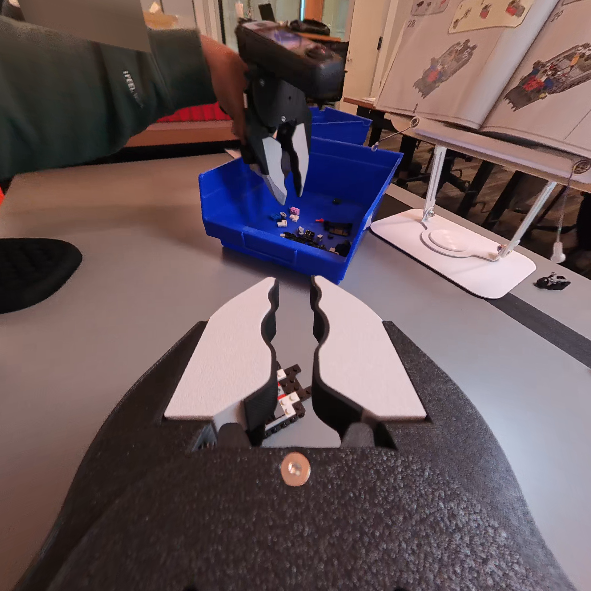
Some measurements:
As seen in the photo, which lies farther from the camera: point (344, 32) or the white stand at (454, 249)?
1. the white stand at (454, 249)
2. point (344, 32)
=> 2
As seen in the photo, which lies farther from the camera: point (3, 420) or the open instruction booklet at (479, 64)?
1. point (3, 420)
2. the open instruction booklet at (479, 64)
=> 2
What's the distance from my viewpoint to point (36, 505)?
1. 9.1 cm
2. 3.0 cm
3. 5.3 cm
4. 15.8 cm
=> 4
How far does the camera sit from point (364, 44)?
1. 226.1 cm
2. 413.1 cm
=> 2
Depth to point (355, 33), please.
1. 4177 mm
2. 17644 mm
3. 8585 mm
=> 1
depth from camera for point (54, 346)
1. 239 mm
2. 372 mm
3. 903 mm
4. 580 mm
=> 1
